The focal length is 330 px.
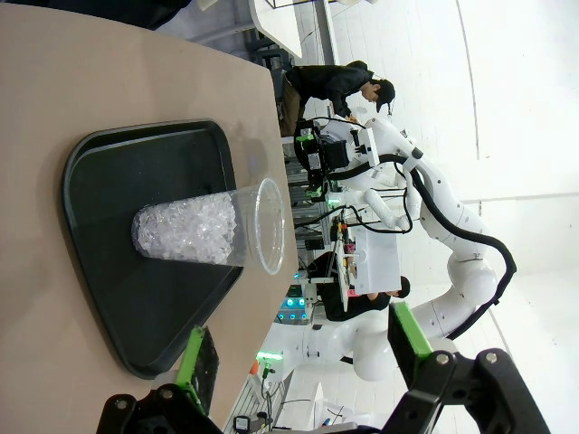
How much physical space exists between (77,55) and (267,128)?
0.58 m

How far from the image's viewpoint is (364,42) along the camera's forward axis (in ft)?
11.20

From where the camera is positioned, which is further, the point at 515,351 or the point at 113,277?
the point at 515,351

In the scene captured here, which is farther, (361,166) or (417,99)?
(417,99)

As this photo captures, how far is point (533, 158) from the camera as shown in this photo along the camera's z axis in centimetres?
334.4

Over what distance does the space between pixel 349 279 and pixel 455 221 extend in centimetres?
211.8

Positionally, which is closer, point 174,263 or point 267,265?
point 267,265

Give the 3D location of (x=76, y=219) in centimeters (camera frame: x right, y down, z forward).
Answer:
(-20.1, -1.4, 25.0)

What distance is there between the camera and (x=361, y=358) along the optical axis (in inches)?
30.89

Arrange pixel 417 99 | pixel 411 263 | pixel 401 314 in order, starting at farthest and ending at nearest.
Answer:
pixel 411 263 → pixel 417 99 → pixel 401 314

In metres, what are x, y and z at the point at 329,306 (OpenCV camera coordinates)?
(0.320, 0.702, 3.161)

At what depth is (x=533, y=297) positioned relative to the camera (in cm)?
347.2

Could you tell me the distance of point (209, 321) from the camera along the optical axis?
18.86 inches

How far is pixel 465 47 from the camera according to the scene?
3.10m

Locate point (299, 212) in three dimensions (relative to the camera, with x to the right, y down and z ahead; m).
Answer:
(0.021, -0.190, 2.678)

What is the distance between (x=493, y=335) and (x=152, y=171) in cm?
391.9

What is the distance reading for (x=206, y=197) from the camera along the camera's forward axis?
12.13 inches

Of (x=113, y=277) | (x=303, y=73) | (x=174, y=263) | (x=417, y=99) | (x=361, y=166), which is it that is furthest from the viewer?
(x=417, y=99)

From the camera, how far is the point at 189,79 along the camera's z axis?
434 millimetres

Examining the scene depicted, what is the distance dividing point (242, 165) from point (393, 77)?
3.59 metres

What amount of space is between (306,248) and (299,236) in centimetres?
13.4

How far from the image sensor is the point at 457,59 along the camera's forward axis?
318.8cm

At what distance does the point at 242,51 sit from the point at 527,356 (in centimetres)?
411.9
